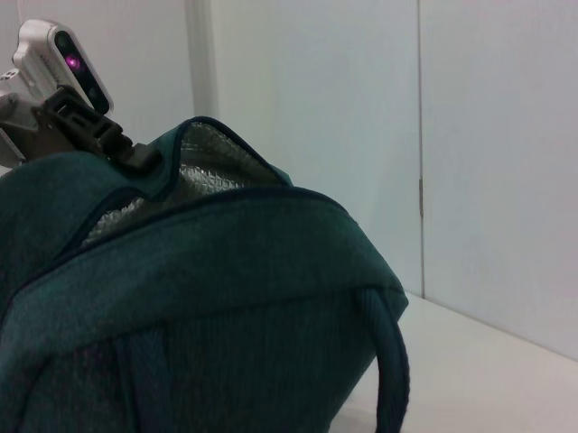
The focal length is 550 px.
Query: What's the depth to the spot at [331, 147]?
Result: It's 76.8 centimeters away.
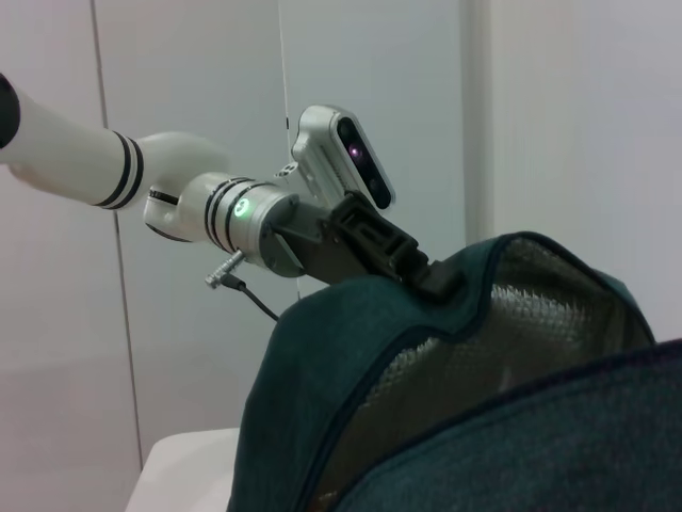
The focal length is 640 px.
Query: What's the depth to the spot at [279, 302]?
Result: It's 158.9 centimeters away.
